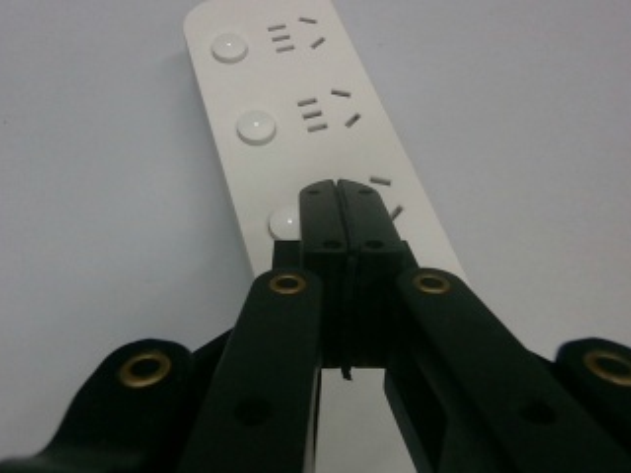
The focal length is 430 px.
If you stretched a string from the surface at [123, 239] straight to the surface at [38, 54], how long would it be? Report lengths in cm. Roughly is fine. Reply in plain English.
In the real scene, the surface at [123, 239] and the surface at [38, 54] are separated by 12 centimeters, point to point.
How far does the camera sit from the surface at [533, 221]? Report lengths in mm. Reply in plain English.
The depth of the surface at [533, 221] is 189 millimeters.
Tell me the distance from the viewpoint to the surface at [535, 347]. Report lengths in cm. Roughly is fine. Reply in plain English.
The estimated depth of the surface at [535, 347] from the camera is 17 centimeters.
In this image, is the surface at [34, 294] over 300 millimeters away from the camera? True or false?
false
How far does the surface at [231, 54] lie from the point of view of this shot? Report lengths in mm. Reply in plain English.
Measured from the camera, the surface at [231, 54] is 176 millimeters away.
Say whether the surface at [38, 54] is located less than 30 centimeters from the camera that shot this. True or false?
true
